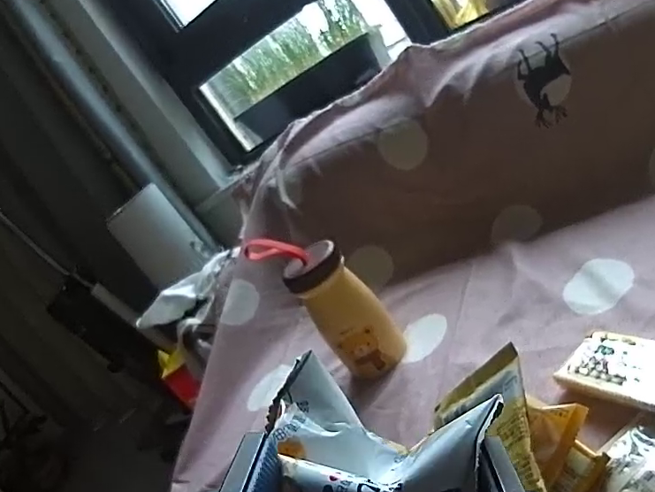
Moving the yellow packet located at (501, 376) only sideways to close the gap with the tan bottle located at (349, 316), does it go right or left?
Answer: left
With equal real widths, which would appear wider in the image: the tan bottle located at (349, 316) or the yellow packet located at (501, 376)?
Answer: the yellow packet
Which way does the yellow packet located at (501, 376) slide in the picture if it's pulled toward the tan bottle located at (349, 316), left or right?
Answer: left
